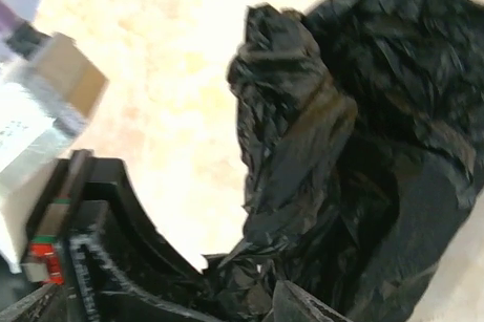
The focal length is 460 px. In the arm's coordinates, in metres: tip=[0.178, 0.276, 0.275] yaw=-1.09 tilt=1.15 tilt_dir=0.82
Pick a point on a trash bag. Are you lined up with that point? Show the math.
Trash bag: at (383, 82)
Spot straight below the gripper: (372, 298)
Gap right in the image ≈ 0.033 m
Gap up in the image ≈ 0.149 m
Image right, in the arm's axes = (cos(yaw), sin(yaw)) = (cos(-1.09), sin(-1.09)) = (0.462, -0.887)
Image up, in the arm's axes = (-sin(yaw), cos(yaw)) = (0.887, 0.462)
Move = gap right × image right + gap up × image up = 0.033 × (0.462, -0.887) + 0.149 × (0.887, 0.462) = (0.147, 0.040) m
Goal = tip + move = (0.178, 0.276) + (0.147, 0.040) = (0.325, 0.316) m
Distance to move = √(0.147² + 0.040²) = 0.152 m
Lined up (within 0.02 m)? 0.152 ≥ 0.02, so no
